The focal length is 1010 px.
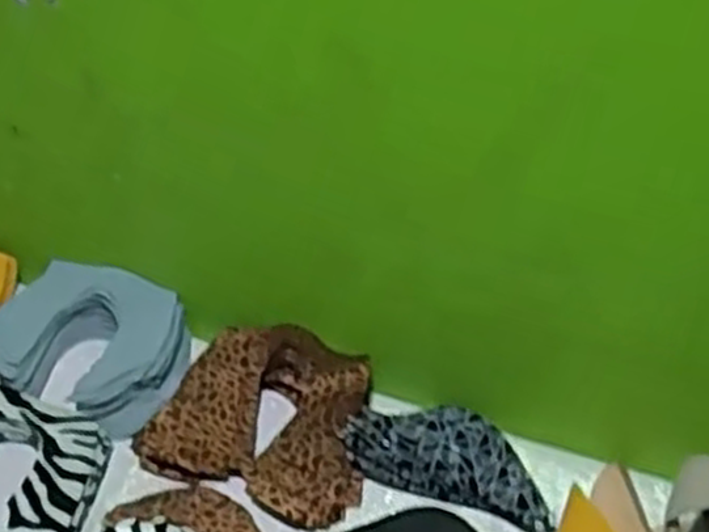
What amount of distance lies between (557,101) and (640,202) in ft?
0.276

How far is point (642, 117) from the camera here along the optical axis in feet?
2.102

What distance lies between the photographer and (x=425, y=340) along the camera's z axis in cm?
75.4

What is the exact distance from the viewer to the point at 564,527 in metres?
0.712

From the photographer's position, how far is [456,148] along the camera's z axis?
0.666 metres

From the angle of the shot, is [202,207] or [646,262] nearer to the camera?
[646,262]

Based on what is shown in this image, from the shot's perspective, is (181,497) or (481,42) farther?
(181,497)

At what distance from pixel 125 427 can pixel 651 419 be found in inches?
14.92

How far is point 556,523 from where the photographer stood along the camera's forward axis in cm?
71.2

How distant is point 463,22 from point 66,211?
370 millimetres

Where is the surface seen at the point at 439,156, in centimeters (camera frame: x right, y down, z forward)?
(5.5, -7.1, 66.9)

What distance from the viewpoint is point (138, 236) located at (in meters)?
0.799

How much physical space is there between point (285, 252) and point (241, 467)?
160 mm

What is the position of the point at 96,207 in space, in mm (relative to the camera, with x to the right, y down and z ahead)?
(-207, -47, 794)

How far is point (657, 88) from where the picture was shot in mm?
632

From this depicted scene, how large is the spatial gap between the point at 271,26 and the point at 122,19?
10.1 cm

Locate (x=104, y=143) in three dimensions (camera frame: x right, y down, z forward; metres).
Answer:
(-0.185, -0.091, 0.734)

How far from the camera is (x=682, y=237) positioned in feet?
2.194

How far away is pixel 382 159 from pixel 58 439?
0.306m

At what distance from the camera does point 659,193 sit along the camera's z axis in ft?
2.160

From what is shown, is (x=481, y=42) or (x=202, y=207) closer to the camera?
(x=481, y=42)
